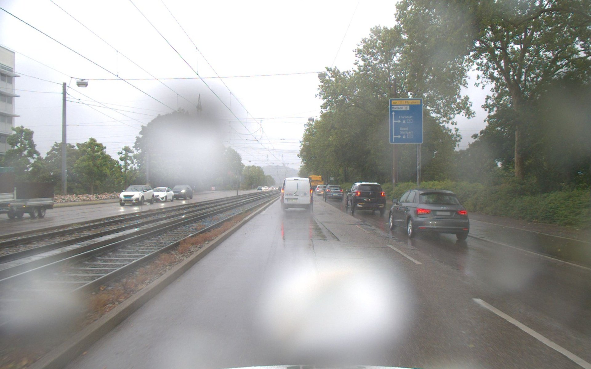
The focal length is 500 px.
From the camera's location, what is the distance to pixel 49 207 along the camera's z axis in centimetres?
2710

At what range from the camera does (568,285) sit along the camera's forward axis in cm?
798

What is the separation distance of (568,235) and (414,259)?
22.8 ft

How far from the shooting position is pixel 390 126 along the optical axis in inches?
1547

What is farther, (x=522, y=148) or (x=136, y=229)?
(x=522, y=148)

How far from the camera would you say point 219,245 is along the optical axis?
39.3 ft

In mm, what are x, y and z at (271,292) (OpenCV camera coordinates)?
(-398, 1491, 6985)

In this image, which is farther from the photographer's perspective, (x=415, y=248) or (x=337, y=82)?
(x=337, y=82)

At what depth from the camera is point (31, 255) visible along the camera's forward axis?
1136cm

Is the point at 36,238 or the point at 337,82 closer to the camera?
the point at 36,238

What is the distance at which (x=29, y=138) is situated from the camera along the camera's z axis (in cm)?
4445

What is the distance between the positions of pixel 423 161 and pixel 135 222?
131 ft

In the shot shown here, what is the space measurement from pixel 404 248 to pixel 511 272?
333 centimetres

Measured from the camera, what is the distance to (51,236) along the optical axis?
50.5ft

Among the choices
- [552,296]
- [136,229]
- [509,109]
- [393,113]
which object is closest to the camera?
[552,296]

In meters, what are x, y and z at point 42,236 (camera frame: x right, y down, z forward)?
(-8.72, 1.78, 16.78)

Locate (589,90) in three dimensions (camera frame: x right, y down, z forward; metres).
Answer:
(12.74, -3.82, 21.89)

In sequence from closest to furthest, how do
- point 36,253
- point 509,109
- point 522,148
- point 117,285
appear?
point 117,285 → point 36,253 → point 522,148 → point 509,109

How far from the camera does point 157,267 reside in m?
9.54

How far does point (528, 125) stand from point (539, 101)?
5.17m

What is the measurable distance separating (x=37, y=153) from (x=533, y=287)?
46.0m

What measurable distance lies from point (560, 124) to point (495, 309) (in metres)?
13.3

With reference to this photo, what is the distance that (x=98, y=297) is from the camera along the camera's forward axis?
6514 millimetres
